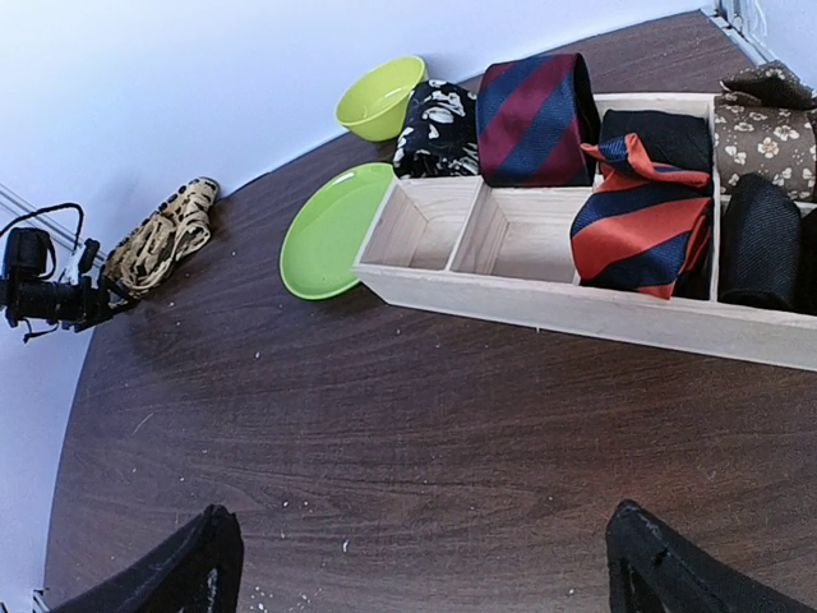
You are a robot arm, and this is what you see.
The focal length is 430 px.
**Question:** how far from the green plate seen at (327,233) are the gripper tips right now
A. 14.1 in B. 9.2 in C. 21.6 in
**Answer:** A

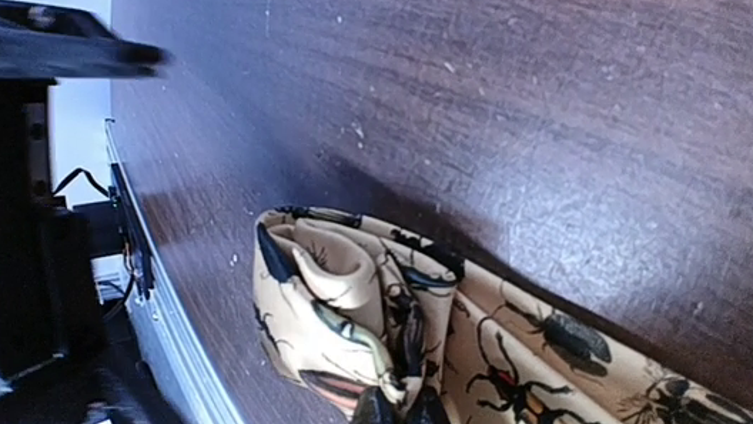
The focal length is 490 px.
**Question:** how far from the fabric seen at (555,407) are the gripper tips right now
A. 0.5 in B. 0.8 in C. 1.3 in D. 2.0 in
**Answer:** C

